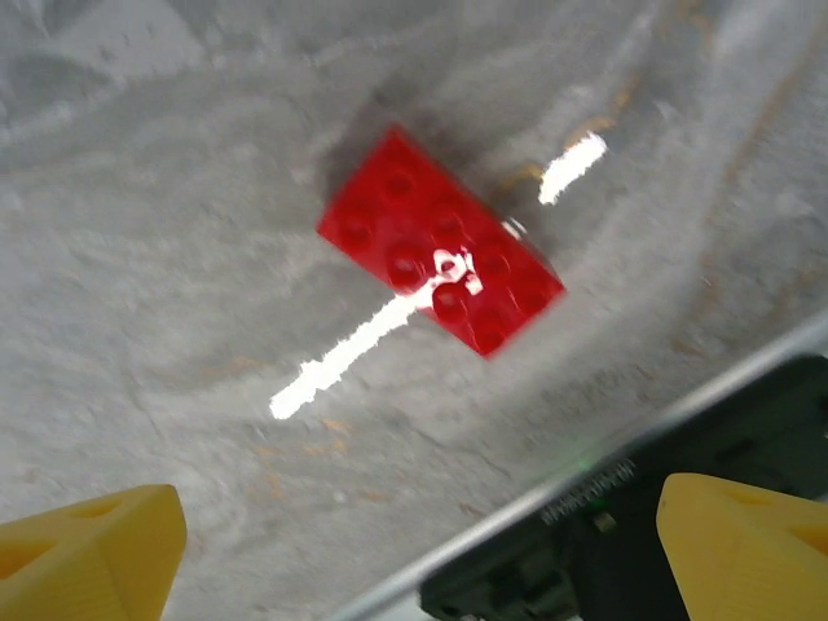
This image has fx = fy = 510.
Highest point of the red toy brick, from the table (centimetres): 2.2
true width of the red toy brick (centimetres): 3.1
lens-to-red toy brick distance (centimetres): 12.3
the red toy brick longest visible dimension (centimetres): 6.1
